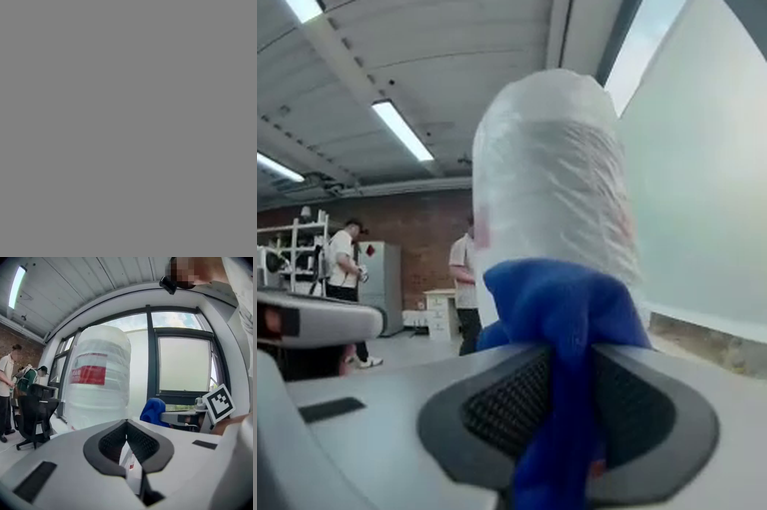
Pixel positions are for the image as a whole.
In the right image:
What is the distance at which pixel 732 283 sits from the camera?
476 millimetres

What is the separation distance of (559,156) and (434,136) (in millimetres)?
3428

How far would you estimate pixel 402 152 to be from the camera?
3433 mm

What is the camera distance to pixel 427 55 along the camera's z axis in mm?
1623

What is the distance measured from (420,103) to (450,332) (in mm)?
3127

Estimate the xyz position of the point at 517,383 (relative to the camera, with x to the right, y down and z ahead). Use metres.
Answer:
(0.000, 0.049, 0.081)

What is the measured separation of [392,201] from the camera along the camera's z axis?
4227mm

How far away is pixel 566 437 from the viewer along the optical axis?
0.313 feet

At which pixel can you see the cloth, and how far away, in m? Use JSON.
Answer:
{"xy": [555, 302], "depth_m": 0.099}

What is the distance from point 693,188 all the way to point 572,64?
1.528m

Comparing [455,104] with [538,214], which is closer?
[538,214]

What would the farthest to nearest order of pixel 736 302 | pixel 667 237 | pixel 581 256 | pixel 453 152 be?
1. pixel 453 152
2. pixel 667 237
3. pixel 736 302
4. pixel 581 256

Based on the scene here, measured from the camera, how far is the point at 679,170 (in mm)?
696

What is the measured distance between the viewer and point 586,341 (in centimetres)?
9.5

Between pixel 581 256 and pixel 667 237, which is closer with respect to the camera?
pixel 581 256

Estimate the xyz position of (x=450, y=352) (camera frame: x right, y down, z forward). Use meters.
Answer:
(-0.868, 1.291, 2.962)

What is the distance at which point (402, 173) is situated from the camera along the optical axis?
3.987 m

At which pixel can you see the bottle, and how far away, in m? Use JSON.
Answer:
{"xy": [549, 172], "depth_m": 0.227}

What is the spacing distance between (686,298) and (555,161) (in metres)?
0.903
